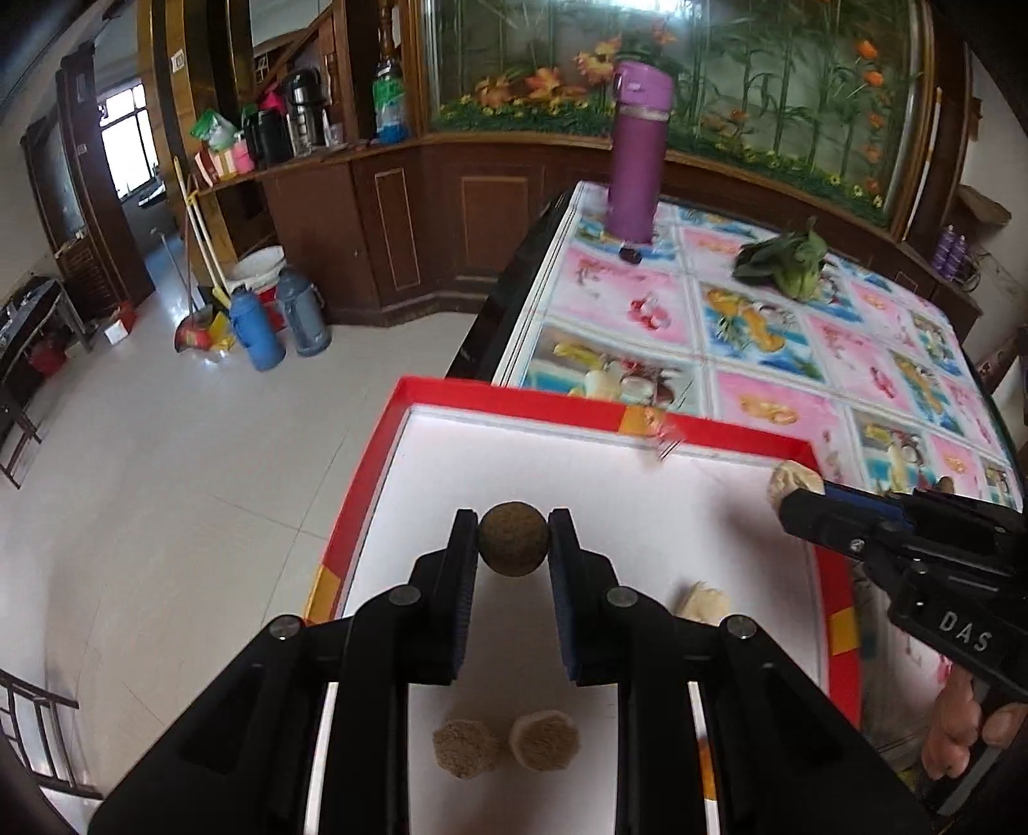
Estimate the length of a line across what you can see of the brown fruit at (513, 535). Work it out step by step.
Real size: about 2.3 cm
Edges: (513, 501), (513, 576)
Apparent size = 576 - 501 = 75 px
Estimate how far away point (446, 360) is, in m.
1.398
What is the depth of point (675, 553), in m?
0.183
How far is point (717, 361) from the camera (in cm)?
28.8
